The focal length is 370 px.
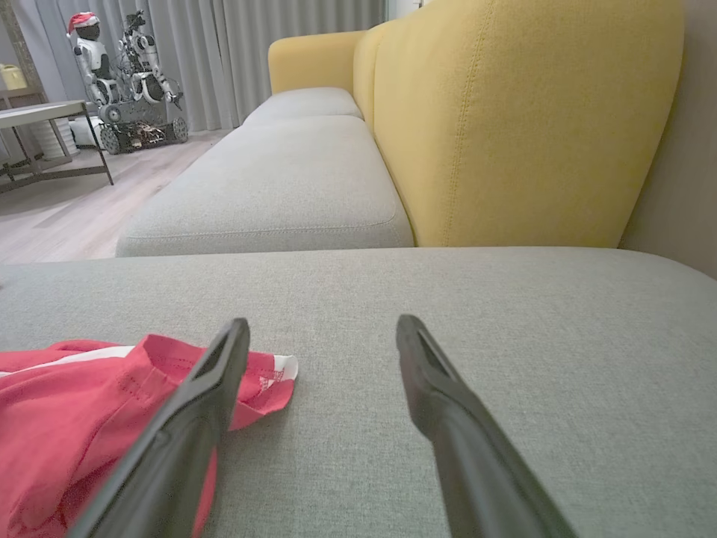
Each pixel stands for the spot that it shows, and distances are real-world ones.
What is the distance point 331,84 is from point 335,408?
2.84m

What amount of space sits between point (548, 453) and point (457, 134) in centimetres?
44.6

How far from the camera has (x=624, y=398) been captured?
0.27 meters

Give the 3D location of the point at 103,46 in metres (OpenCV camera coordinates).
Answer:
(-2.207, -1.941, 3.052)

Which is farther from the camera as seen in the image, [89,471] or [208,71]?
[208,71]

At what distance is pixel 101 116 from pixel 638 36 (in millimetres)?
3545

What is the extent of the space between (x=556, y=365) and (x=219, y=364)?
0.28 metres

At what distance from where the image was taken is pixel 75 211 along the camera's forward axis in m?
1.75

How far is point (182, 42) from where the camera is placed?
3.26 m

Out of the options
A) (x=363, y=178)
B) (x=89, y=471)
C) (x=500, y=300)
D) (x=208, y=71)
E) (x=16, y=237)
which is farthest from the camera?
(x=208, y=71)

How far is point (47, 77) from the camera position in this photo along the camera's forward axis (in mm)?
3037

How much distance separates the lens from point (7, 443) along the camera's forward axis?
168mm

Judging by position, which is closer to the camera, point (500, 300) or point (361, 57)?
point (500, 300)

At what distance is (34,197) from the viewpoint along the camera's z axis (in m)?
2.00

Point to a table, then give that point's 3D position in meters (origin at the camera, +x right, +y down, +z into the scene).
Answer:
[11,119], at (-1.697, -0.747, 1.639)

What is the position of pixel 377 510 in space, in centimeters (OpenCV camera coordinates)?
(1.1, 13.4, 19.6)

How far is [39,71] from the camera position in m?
2.93

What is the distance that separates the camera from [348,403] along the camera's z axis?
0.25 meters
